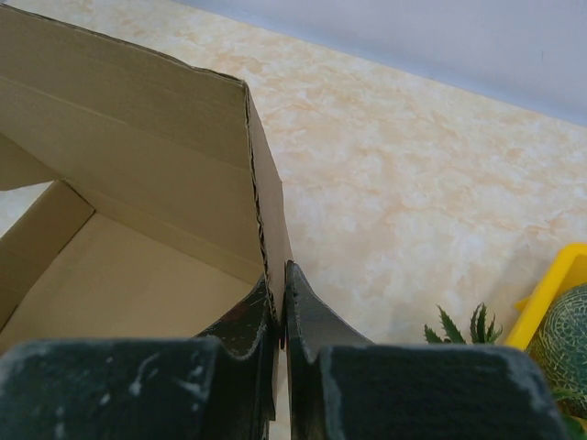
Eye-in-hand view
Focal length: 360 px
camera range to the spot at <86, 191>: 33.0 cm.
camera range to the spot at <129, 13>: 57.7 cm.
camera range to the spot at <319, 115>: 46.5 cm.
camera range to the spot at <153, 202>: 26.2 cm.
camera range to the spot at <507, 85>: 46.5 cm.
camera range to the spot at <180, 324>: 34.1 cm.
